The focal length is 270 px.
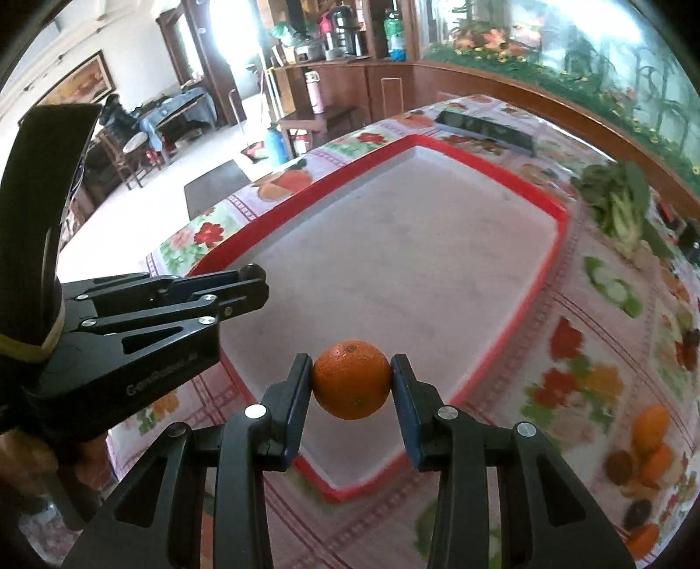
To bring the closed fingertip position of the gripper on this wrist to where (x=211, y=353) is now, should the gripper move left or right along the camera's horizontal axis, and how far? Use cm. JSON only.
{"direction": "left", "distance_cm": 5.4}

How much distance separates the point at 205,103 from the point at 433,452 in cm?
413.1

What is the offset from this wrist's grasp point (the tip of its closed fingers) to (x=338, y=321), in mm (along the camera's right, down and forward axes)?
(-8, -16, 55)

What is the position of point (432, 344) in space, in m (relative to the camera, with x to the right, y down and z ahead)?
(0.054, 0.034, 0.166)

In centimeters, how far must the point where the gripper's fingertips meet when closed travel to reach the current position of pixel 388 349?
4.6

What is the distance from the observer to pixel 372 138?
1.072 feet

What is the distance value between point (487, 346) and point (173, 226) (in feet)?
6.90

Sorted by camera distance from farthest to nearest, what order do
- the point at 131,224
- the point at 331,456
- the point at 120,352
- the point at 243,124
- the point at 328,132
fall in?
1. the point at 243,124
2. the point at 131,224
3. the point at 328,132
4. the point at 331,456
5. the point at 120,352

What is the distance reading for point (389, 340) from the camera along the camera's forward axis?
17.2 centimetres

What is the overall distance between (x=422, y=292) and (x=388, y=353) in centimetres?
5.2

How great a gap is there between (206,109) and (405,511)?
419.8 cm

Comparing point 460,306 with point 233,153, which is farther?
point 233,153

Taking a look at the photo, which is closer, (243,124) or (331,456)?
(331,456)

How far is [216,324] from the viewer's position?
9.6 centimetres

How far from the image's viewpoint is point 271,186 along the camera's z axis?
28.4cm

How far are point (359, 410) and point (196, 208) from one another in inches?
37.85

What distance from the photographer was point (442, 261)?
7.96 inches

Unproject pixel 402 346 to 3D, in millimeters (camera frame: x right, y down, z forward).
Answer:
(35, 35, 168)

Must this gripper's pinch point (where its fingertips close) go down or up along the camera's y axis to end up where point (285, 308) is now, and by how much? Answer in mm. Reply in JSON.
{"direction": "up", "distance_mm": 24}

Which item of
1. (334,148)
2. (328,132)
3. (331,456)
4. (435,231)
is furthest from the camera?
(328,132)

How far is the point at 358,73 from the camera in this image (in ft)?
3.40

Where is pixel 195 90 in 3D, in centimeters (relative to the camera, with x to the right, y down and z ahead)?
(-197.7, -261.5, 232.9)

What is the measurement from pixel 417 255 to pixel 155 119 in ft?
11.81

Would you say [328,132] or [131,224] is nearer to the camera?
[328,132]

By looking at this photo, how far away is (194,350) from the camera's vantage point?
8.5 cm

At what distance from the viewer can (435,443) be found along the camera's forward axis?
6.8 centimetres

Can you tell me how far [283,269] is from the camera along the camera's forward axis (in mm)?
218
